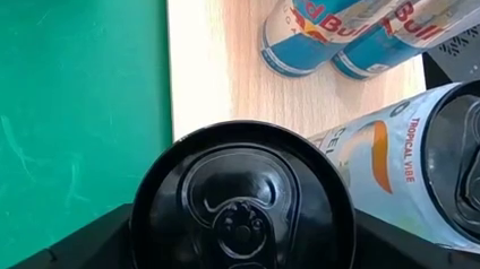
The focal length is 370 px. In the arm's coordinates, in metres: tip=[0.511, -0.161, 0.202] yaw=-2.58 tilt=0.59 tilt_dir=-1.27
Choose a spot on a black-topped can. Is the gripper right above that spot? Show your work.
Black-topped can: at (241, 230)
Where the gripper would land: (239, 219)
Error right in the picture: about -0.004 m
Error up in the picture: about -0.003 m
Picture right, in the arm's axes = (cos(yaw), sin(yaw)) = (cos(-2.58), sin(-2.58)) = (-0.846, -0.533)
Picture up, in the arm's axes = (-sin(yaw), cos(yaw)) = (0.533, -0.846)
Move = error right * picture right + error up * picture up = -0.004 * (-0.846, -0.533) + (-0.003) * (0.533, -0.846) = (0.002, 0.005) m
Goal = tip + move = (0.511, -0.161) + (0.002, 0.005) = (0.513, -0.156) m
Distance to move = sqrt(0.002^2 + 0.005^2) = 0.005 m
Lined up (within 0.02 m)? 0.005 < 0.02, so yes
